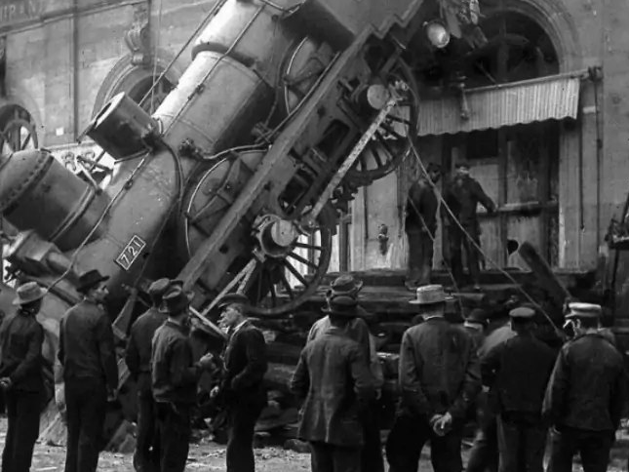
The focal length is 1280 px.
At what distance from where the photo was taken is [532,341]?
9.92 meters

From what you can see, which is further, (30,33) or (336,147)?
(30,33)

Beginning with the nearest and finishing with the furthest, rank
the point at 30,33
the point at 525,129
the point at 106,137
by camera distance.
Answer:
the point at 106,137 < the point at 525,129 < the point at 30,33

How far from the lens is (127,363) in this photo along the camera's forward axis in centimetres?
1132

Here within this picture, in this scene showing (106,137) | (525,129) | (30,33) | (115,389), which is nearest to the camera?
(115,389)

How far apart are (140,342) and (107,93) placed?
479 inches

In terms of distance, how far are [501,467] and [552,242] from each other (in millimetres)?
7301

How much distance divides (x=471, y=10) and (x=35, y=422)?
23.5 ft

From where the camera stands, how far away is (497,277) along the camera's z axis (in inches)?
628

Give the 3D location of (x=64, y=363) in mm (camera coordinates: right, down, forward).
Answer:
(-2164, 1103, 11125)

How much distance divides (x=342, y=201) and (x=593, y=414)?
6.79m

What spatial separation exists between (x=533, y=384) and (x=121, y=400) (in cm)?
491

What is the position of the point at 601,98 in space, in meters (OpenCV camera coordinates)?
(3.58, -1.71, 15.85)

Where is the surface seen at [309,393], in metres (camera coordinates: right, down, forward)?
(-0.03, 1.07, 8.66)

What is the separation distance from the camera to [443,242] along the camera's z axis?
668 inches

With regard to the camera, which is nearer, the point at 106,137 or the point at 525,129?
the point at 106,137

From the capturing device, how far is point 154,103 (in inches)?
636

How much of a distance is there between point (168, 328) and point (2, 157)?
15.9 feet

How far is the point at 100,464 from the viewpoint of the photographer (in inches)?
503

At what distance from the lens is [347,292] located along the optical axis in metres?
8.98

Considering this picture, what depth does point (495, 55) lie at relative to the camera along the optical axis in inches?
687

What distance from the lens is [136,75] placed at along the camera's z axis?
72.3ft
